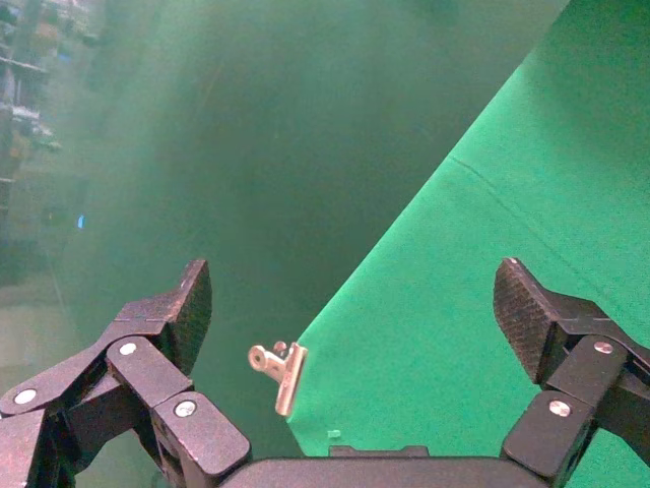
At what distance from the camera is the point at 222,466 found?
7.2cm

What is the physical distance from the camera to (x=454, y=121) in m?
0.334

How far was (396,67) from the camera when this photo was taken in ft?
1.219

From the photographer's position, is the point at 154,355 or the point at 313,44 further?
the point at 313,44

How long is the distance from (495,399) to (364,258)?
6.03 inches

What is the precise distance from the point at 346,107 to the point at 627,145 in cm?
22.9

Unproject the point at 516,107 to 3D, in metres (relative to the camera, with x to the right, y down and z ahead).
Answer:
(0.129, -0.092, 0.296)

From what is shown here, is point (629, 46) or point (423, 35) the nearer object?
point (629, 46)

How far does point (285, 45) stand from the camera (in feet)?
1.548

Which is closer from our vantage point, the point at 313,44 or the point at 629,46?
the point at 629,46

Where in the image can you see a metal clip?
(278, 371)

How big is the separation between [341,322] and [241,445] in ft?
1.059

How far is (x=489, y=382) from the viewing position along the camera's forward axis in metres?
0.308

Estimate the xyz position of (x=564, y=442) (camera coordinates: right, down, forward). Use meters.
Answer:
(0.041, 0.034, 0.075)

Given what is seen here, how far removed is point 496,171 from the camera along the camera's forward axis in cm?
30.6

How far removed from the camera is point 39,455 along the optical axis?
79mm

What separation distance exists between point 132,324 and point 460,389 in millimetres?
269

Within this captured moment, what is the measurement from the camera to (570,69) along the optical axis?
27.5 cm
